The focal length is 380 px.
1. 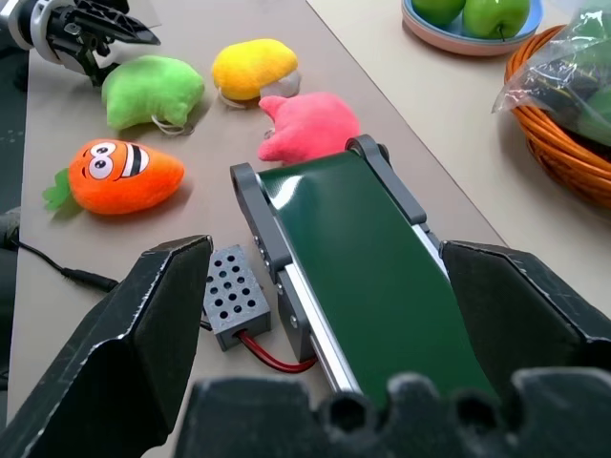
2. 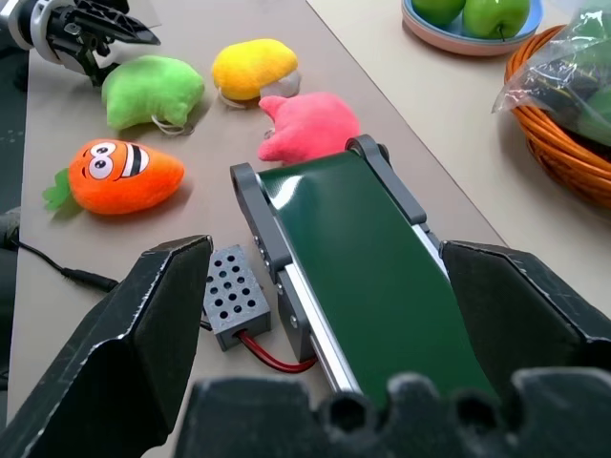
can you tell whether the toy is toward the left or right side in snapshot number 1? Left.
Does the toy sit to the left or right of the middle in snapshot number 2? Left.
